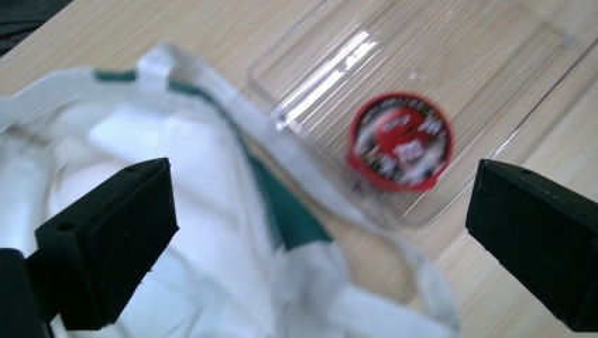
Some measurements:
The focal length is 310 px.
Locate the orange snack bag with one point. not visible
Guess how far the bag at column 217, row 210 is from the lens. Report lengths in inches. about 9.4 inches
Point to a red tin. column 398, row 141
